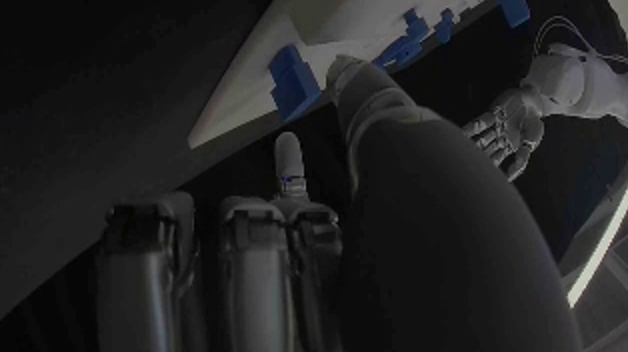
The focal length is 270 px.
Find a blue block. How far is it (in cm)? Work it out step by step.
Pixel: (299, 89)
Endpoints: (272, 91), (311, 71)
Size in pixels = sqrt((311 - 272)^2 + (91 - 71)^2) = 44 px
Actual size ≈ 2.2 cm
Depth = focal length * actual size / size in pixels = 270 * 2.2 / 44 = 13.5 cm
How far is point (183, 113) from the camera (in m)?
0.122
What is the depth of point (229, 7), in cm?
8.0
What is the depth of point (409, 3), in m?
0.127
